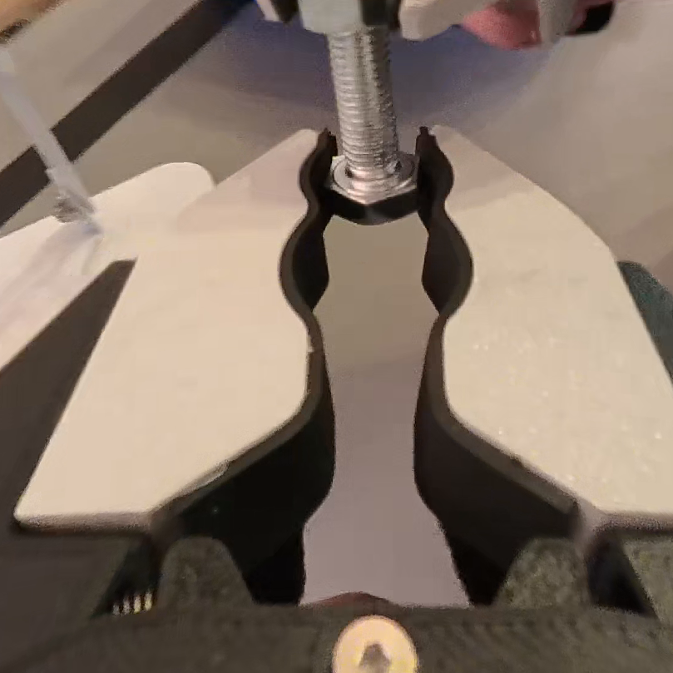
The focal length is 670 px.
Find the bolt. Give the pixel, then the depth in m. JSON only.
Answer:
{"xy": [363, 81], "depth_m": 0.100}

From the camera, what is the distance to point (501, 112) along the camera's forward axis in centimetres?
33.1

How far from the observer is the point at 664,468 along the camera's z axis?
0.069 meters

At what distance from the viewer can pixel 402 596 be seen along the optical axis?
241 mm

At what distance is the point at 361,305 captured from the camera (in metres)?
0.299

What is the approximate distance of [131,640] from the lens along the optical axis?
0.057 metres

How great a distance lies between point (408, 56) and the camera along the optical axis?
14.78 inches
